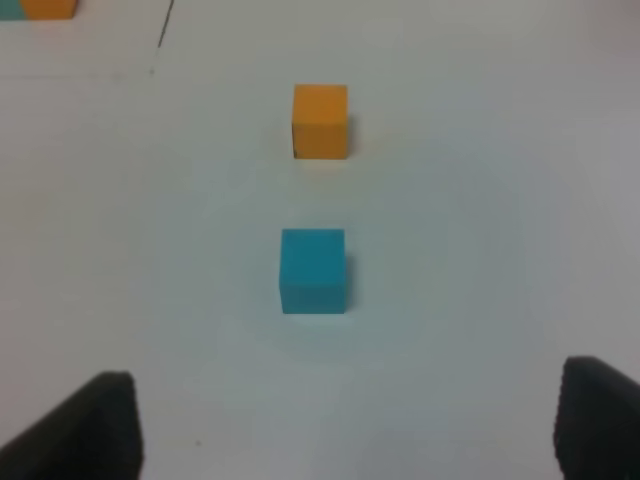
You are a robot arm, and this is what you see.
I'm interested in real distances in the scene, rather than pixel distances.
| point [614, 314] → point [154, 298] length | 30.7 centimetres. |
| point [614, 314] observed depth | 40.7 centimetres. |
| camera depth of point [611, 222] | 45.3 centimetres. |
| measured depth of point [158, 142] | 49.8 centimetres. |
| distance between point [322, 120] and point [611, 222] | 22.6 centimetres. |
